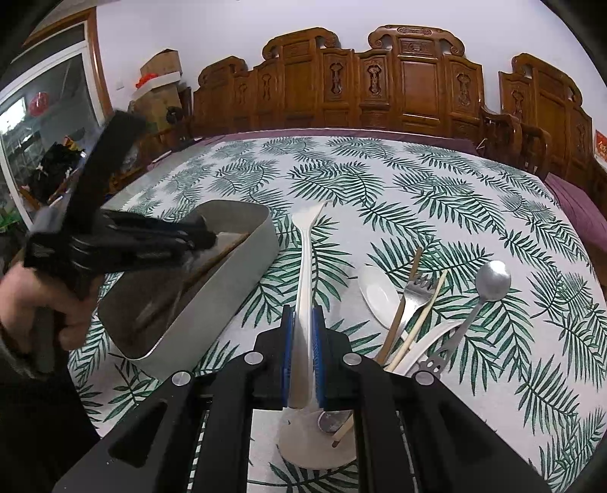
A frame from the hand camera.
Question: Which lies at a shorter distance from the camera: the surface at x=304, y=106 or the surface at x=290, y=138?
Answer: Of the surface at x=304, y=106 and the surface at x=290, y=138, the shallower in depth is the surface at x=290, y=138.

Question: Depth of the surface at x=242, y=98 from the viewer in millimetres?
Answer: From the lens, the surface at x=242, y=98 is about 1360 millimetres away.

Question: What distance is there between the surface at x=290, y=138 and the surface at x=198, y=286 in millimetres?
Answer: The estimated distance from the surface at x=198, y=286 to the surface at x=290, y=138 is 590 millimetres.

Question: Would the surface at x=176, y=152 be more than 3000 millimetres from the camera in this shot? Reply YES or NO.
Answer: NO.

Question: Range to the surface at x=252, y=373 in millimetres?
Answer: The distance between the camera and the surface at x=252, y=373 comes out to 72 millimetres.

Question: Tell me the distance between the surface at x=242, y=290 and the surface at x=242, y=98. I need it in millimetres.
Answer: The surface at x=242, y=98 lies at a distance from the surface at x=242, y=290 of about 1670 millimetres.

